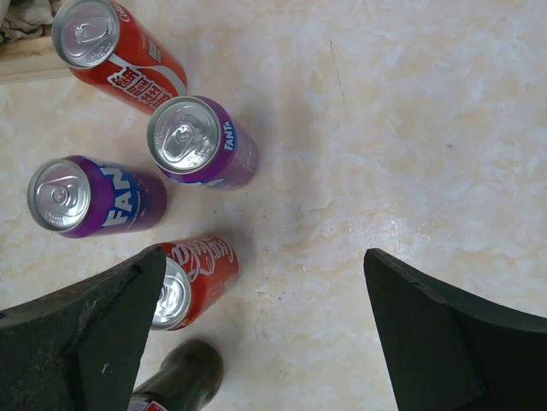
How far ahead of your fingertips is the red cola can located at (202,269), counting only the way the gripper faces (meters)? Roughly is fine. 0.04 m
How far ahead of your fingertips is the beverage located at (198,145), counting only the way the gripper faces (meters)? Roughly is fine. 0.10 m
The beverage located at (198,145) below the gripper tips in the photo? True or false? false
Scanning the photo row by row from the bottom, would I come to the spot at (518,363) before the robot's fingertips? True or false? true
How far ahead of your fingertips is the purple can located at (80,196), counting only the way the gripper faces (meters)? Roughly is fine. 0.08 m
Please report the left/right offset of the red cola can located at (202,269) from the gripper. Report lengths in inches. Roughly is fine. left by 2 in
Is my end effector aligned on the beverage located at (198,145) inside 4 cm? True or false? false
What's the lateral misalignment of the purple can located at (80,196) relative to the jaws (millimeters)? left by 136 mm
